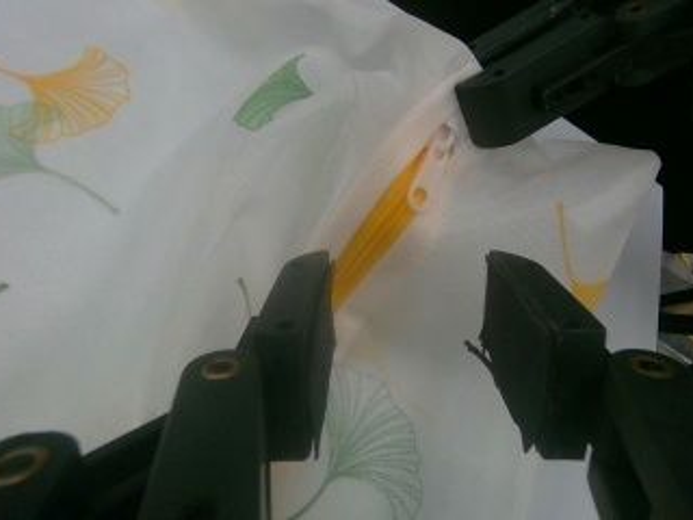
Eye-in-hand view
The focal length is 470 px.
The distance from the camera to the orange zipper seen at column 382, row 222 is 14 cm.
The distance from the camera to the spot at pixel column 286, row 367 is 7 cm.
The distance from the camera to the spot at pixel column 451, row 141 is 15 cm.
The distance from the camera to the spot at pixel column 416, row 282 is 17 cm.
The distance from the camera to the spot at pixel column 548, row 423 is 7 cm.
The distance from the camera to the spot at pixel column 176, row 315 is 15 cm.
